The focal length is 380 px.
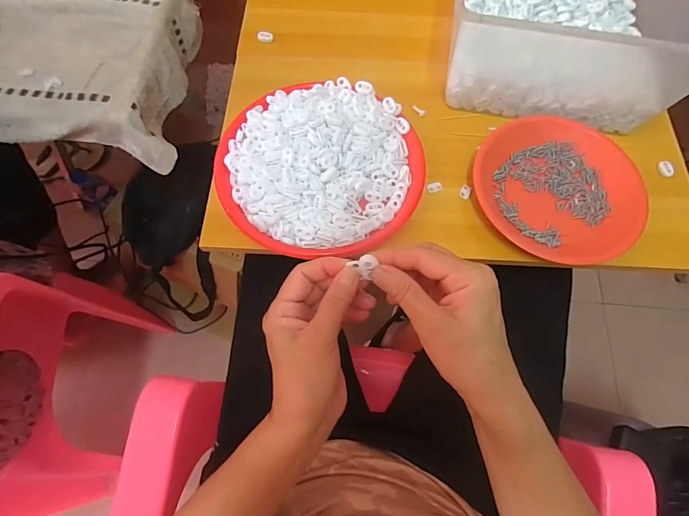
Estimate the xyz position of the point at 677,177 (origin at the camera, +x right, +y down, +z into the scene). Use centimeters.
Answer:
(41.3, -10.1, 47.2)

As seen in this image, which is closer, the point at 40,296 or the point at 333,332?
the point at 333,332

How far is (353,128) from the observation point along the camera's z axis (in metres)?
0.454

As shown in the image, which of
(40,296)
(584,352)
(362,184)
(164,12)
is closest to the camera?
(362,184)

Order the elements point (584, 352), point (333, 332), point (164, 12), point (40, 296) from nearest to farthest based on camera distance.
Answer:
point (333, 332) → point (40, 296) → point (164, 12) → point (584, 352)

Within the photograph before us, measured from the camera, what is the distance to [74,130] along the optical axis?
1.595 feet

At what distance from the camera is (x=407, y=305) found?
271 millimetres

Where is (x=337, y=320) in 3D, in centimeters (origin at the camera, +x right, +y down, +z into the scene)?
(-0.5, 4.5, 27.4)

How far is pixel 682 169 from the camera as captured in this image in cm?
47.6

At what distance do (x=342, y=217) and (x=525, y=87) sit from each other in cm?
27.9

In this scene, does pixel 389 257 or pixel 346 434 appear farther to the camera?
pixel 346 434

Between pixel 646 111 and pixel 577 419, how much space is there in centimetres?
47.7

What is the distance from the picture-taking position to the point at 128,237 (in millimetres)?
686

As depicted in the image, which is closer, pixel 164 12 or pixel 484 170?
pixel 484 170

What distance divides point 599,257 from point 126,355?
3.223 ft

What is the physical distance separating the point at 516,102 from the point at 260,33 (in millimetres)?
358

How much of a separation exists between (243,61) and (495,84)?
334 millimetres

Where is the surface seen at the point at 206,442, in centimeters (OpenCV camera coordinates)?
(-15.8, 21.2, 43.5)

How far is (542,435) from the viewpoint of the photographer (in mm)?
262

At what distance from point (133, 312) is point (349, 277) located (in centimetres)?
64.3

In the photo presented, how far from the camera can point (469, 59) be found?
45.5 centimetres

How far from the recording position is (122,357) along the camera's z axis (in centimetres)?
91.3

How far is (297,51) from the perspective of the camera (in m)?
0.547
